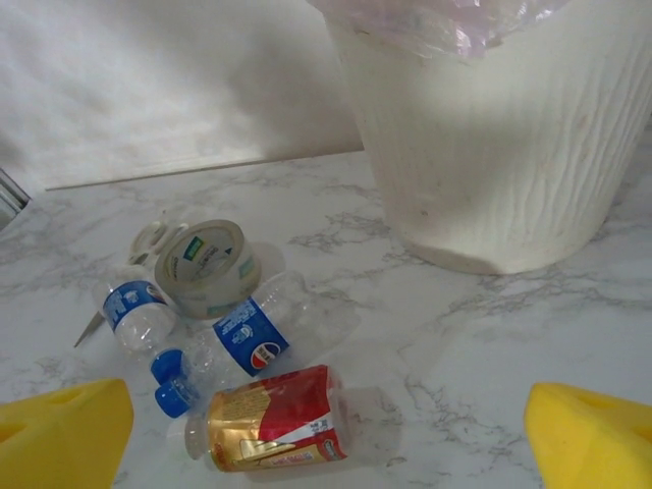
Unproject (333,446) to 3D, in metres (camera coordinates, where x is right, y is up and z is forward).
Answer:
(0.005, -0.131, 0.263)

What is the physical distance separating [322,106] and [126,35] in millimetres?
259

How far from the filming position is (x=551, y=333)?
314mm

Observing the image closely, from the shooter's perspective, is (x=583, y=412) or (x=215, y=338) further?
(x=215, y=338)

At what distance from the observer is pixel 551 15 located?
7.51 inches

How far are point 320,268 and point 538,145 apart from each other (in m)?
0.240

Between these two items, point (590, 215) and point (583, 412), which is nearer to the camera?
point (583, 412)

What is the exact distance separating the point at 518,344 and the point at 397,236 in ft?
0.508

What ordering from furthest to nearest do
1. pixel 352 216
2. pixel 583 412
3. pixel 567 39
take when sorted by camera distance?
pixel 352 216, pixel 567 39, pixel 583 412

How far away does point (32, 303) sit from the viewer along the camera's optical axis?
0.517 m

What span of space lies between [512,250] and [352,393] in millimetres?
178

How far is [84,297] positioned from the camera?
1.630 feet

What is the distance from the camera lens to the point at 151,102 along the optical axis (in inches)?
22.29

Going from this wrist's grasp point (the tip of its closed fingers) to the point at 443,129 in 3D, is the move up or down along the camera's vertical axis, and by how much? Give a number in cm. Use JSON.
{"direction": "up", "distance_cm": 11.3}

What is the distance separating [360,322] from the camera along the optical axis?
367 mm

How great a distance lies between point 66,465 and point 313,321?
0.313 meters

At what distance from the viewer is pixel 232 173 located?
60.6 cm

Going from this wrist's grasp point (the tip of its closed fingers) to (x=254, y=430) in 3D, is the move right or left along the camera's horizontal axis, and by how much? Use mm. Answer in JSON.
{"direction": "left", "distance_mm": 48}

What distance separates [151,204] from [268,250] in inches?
9.95

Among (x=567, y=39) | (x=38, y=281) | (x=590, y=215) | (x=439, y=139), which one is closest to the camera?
(x=567, y=39)

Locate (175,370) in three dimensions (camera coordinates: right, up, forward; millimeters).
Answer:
(-128, -104, 340)

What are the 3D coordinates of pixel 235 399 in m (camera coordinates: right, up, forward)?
(-0.063, -0.107, 0.282)

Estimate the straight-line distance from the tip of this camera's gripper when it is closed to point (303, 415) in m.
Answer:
0.184

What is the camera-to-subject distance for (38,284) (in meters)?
0.542

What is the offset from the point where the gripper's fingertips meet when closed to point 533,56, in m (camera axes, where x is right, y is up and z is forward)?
(0.108, 0.136, 0.114)

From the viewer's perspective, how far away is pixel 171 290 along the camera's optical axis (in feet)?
1.295

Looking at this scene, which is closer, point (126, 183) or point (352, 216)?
point (352, 216)
